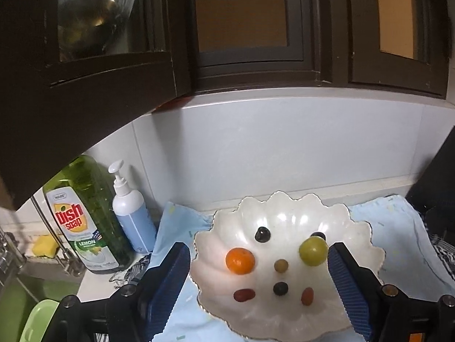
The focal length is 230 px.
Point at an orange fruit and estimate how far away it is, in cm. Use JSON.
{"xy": [239, 260], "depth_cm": 32.5}
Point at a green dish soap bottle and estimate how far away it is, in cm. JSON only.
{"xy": [79, 195], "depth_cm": 25.6}
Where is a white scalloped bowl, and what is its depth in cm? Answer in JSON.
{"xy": [268, 316], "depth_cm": 27.1}
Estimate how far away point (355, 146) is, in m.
0.411
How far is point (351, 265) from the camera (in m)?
0.091
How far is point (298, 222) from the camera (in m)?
0.409
